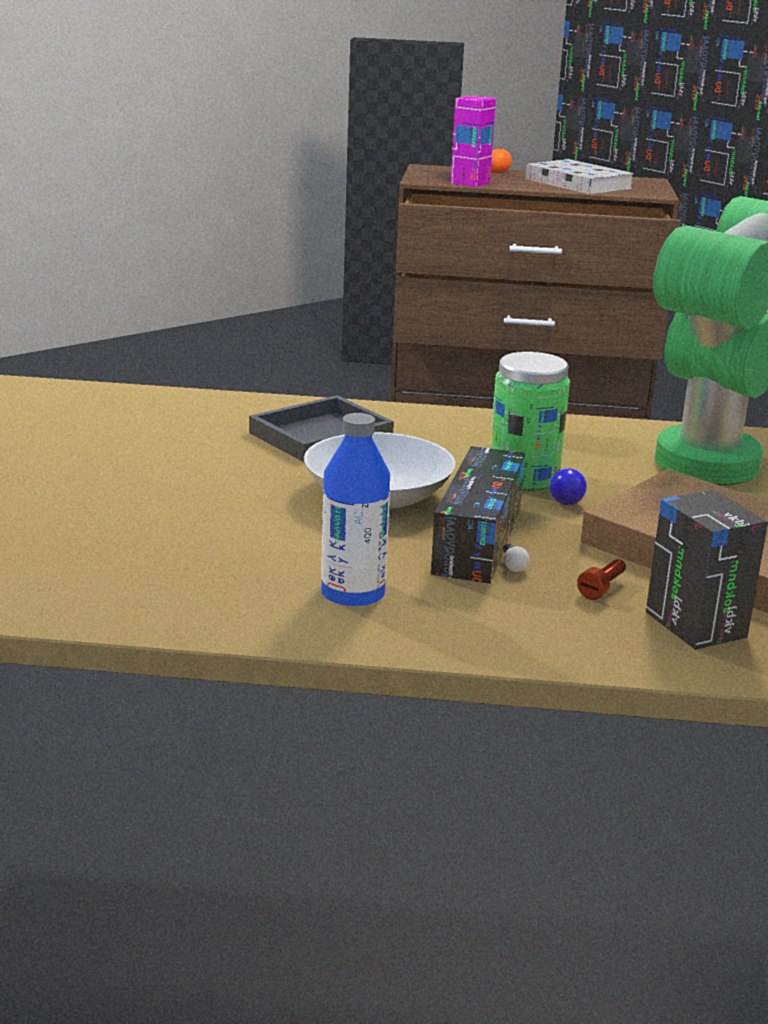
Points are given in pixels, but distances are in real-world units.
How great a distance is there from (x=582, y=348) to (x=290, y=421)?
1406 millimetres

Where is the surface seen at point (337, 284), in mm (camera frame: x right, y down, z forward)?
(-185, -906, 5209)

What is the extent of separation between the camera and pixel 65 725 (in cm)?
244.5

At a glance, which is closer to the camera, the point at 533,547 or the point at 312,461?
the point at 533,547

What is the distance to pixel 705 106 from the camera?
5.06 meters

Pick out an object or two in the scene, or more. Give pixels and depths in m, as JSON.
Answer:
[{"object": "bolt", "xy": [599, 579], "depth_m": 1.294}, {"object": "tray", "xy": [309, 424], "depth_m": 1.719}]

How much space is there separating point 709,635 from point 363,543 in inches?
13.27

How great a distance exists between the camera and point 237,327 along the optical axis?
4.82m

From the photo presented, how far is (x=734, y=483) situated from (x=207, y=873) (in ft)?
3.47

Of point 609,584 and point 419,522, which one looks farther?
point 419,522

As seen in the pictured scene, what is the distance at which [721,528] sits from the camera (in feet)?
3.88

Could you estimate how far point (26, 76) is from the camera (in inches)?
162.13

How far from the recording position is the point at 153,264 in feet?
15.23

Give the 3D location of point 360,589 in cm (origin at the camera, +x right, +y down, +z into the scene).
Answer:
(-2.3, 7.5, 127.2)

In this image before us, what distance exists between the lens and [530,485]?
1.54 metres

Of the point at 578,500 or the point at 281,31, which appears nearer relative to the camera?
the point at 578,500

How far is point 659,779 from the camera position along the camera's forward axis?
2363 millimetres

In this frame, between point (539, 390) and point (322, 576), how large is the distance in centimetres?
37.3
